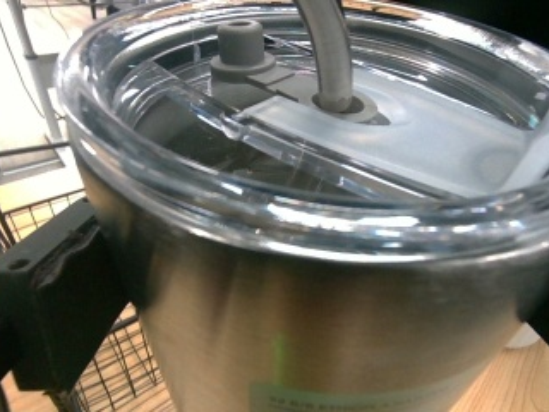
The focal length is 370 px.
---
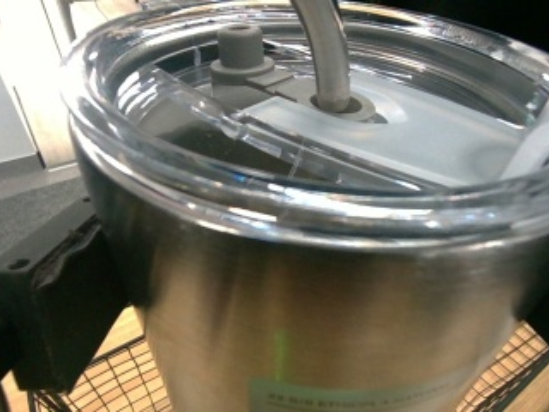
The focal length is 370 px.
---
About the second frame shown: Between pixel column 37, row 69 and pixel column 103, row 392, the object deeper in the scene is pixel column 37, row 69.
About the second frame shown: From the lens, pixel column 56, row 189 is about 1.45 metres away.
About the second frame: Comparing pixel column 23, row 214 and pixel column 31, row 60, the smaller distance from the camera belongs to pixel column 23, row 214.
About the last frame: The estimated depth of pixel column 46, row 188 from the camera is 1.46 metres.
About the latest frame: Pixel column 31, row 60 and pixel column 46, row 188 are 1.46 metres apart.
